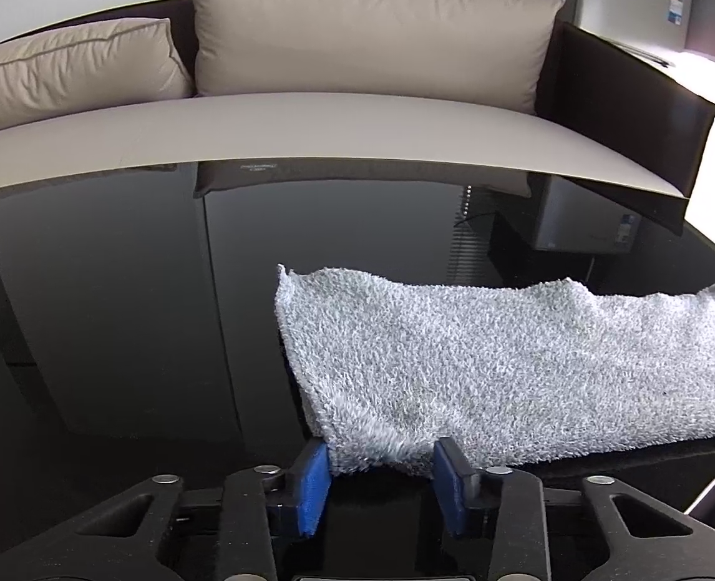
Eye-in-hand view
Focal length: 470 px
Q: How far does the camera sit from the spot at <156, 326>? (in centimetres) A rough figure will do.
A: About 25 cm.
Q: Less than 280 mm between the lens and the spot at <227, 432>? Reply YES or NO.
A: YES
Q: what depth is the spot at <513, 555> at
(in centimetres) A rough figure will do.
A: Maybe 6 cm.
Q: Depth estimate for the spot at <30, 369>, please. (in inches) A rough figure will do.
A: I'd say 8 in.
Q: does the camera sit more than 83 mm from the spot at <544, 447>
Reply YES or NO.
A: YES
